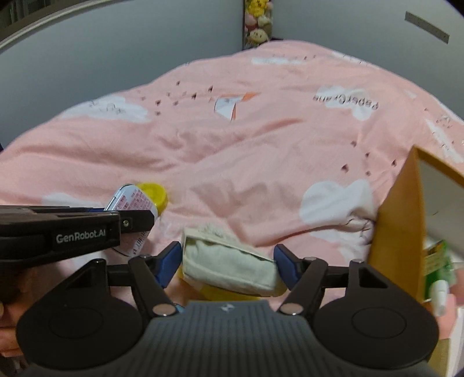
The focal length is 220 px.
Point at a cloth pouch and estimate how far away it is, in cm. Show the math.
Position in the image: (228, 267)
Opposite edges: (182, 260), (274, 262)
Apparent size = √((274 - 182)² + (262 - 260)²) = 92 px
True size ≈ 5.3 cm
Distance = focal length · true size / apparent size = 220 · 5.3 / 92 = 12.7 cm
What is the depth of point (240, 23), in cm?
156.3
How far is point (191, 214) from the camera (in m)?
0.260
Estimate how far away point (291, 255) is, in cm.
11.1
